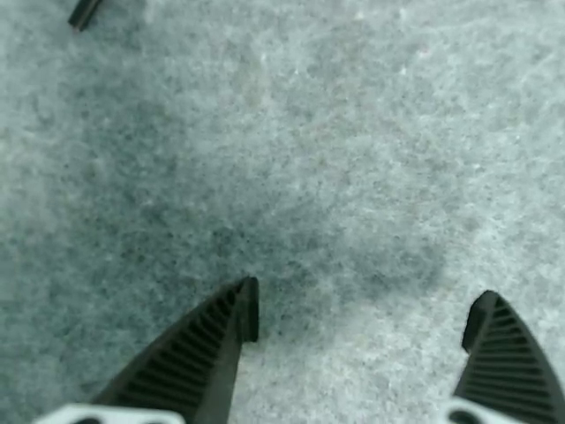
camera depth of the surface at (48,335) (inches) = 4.8
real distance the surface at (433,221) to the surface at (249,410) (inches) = 3.4
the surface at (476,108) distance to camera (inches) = 5.6
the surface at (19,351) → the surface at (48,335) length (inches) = 0.4
